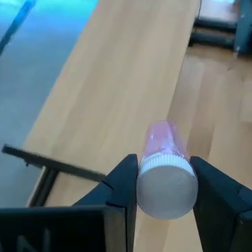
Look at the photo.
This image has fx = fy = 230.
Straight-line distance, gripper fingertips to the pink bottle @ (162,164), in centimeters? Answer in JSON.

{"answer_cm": 2.4}

